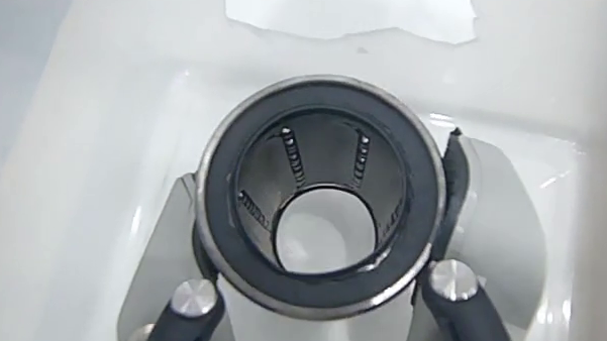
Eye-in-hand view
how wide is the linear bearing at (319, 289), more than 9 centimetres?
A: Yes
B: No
B
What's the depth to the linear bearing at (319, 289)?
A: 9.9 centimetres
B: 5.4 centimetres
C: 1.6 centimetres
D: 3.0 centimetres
A
